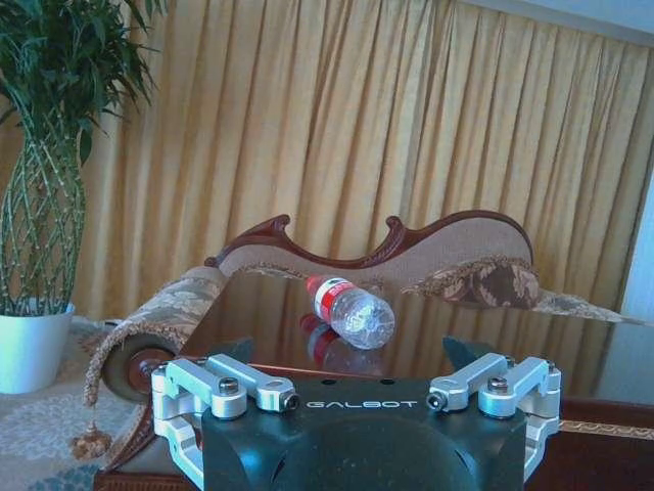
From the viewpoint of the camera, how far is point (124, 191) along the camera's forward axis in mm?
2374

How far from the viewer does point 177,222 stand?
2442 mm

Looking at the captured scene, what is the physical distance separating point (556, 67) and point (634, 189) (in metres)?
1.03

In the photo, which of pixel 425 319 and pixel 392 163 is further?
pixel 392 163

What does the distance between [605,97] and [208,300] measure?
2911 millimetres

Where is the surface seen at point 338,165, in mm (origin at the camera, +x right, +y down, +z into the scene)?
(66, -534, 2509)

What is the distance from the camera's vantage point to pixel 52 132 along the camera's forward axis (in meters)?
1.65

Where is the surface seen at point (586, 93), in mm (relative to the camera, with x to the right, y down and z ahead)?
(1739, -1061, 2692)

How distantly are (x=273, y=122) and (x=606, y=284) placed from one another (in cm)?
259.3

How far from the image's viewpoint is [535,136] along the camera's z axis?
2.67m

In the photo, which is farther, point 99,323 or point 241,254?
point 99,323

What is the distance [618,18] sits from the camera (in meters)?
2.29

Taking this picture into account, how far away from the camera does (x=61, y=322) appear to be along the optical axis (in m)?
1.78

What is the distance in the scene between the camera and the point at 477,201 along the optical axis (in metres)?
2.69

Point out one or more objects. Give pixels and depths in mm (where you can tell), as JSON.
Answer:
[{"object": "tabletop", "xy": [479, 338]}, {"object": "bottle", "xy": [351, 310], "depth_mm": 483}]

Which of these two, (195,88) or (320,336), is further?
(195,88)

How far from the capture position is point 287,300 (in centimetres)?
66.2

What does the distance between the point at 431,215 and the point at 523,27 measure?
1.35 m
